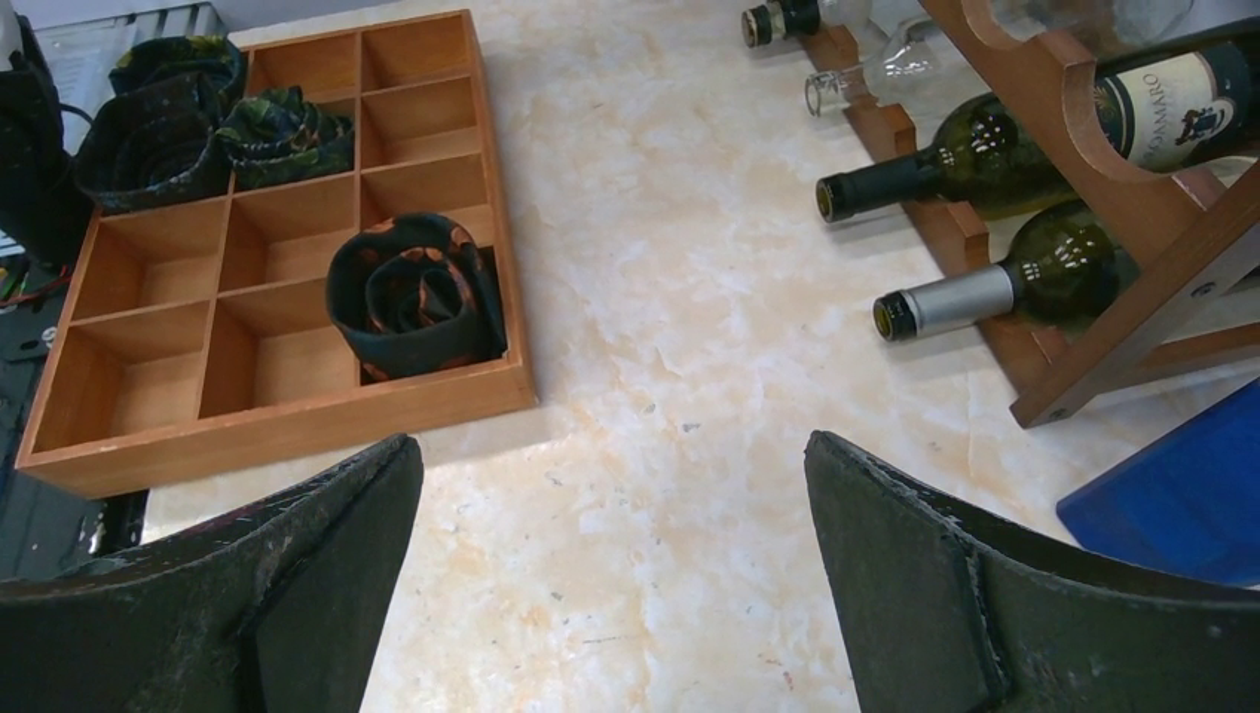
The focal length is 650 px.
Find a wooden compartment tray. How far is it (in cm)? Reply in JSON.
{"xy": [202, 382], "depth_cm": 34.2}
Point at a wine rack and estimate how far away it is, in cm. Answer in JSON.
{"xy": [1183, 222], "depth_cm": 24.4}
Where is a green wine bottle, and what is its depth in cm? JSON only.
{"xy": [1179, 89], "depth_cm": 36.8}
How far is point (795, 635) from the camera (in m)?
0.307
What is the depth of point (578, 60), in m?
0.547
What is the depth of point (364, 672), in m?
0.117
